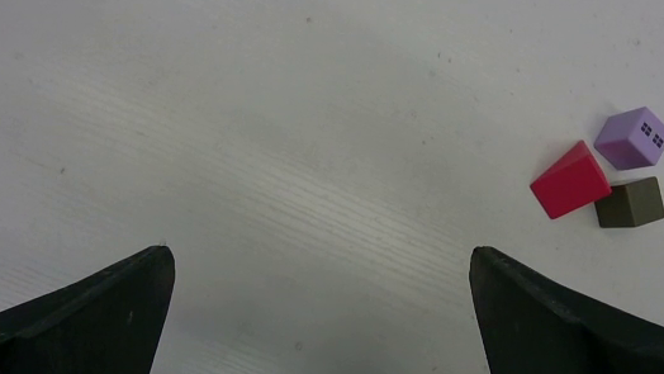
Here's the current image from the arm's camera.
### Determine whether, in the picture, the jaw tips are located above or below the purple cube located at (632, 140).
below

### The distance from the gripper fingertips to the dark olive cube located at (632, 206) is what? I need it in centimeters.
26.1 cm

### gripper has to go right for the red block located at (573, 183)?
yes

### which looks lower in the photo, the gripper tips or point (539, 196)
the gripper tips

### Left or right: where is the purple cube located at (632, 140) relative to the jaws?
right

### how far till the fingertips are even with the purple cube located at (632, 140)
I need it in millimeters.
162 mm

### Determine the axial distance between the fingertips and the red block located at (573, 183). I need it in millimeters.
138 mm

